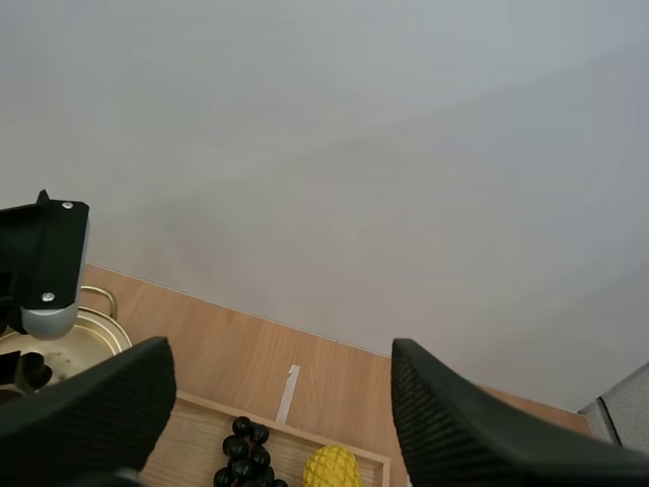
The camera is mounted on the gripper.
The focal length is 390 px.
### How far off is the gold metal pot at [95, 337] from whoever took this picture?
Depth: 41.1 centimetres.

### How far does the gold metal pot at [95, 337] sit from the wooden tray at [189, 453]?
Approximately 15.6 centimetres.

